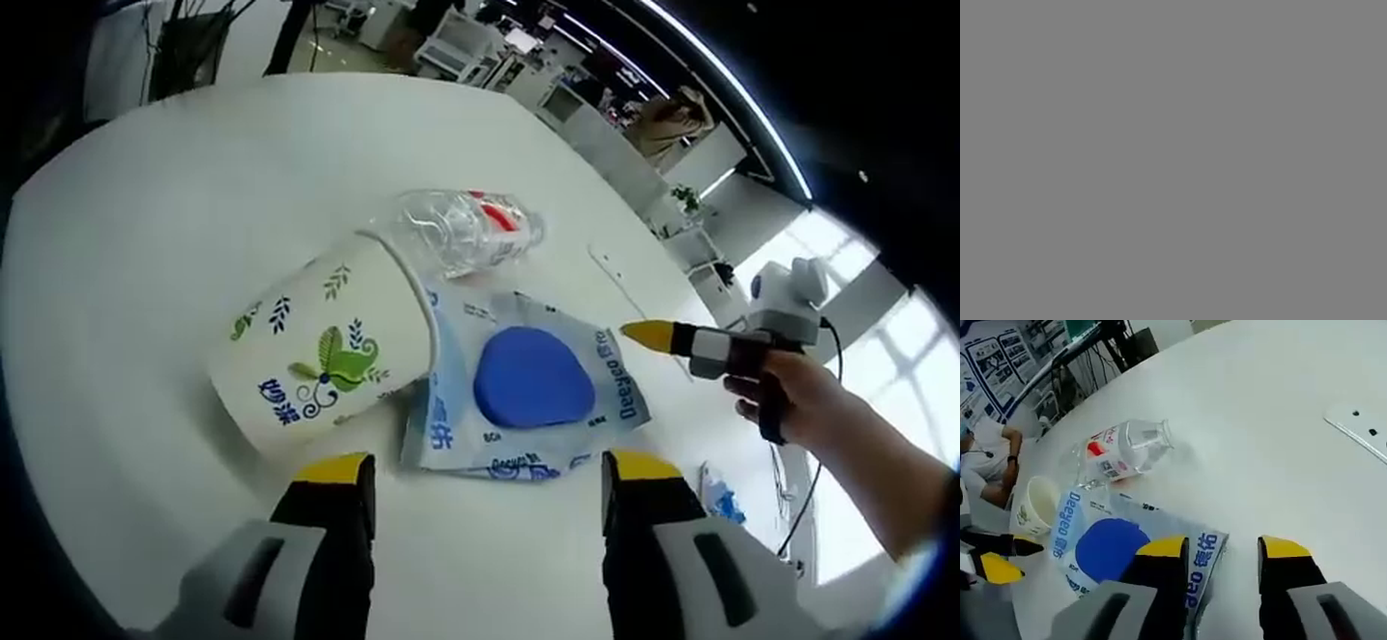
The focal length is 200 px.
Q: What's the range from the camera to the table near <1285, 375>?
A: About 0.232 m from the camera.
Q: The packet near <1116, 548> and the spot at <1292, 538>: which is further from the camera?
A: It would be the packet near <1116, 548>.
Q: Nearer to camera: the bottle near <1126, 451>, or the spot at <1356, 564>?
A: The spot at <1356, 564> is closer to the camera.
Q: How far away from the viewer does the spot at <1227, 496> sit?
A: Maybe 0.182 m.
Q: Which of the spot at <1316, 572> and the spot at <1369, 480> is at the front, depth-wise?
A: The spot at <1316, 572> is closest.
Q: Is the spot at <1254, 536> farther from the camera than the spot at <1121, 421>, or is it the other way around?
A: That would be the spot at <1121, 421>.
